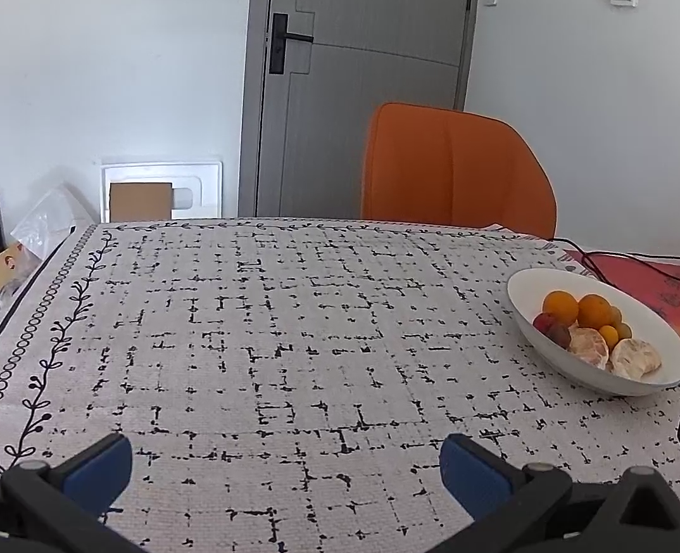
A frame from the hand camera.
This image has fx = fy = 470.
Q1. Would you say the point at (678,286) or the point at (137,403) is farther from the camera?
A: the point at (678,286)
B: the point at (137,403)
A1. A

Q2. Which is closest to the camera between the point at (449,101) and the point at (413,531)?
A: the point at (449,101)
B: the point at (413,531)
A2. B

Q3. Check: the point at (35,8) nearer than 600 millimeters to camera?
A: Yes
B: No
A3. B

